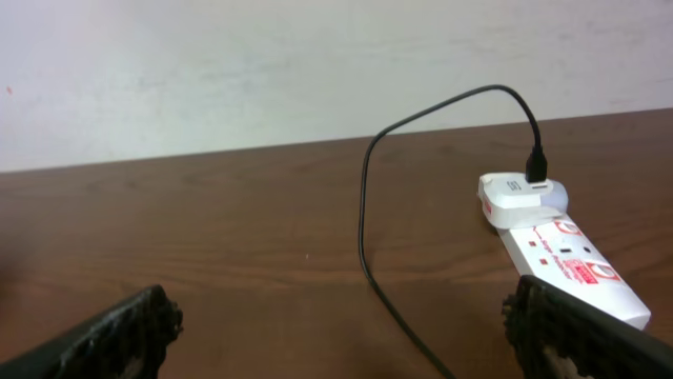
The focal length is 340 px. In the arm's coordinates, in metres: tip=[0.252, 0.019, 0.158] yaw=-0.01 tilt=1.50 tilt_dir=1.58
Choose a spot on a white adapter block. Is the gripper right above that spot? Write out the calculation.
White adapter block: at (554, 254)
Spot straight below the gripper: below the picture
Gap right in the picture ≈ 0.165 m
Gap up in the picture ≈ 0.160 m
Picture right, in the arm's axes = (cos(yaw), sin(yaw)) = (cos(-0.01), sin(-0.01)) = (1.000, -0.010)
Picture up, in the arm's axes = (-sin(yaw), cos(yaw)) = (0.010, 1.000)
Move = gap right × picture right + gap up × picture up = 0.165 × (1.000, -0.010) + 0.160 × (0.010, 1.000) = (0.167, 0.158) m
Target = tip + move = (0.252, 0.019) + (0.167, 0.158) = (0.419, 0.177) m
Length of the move = √(0.167² + 0.158²) = 0.230 m
Lined up (within 0.02 m)? 0.230 ≥ 0.02, so no
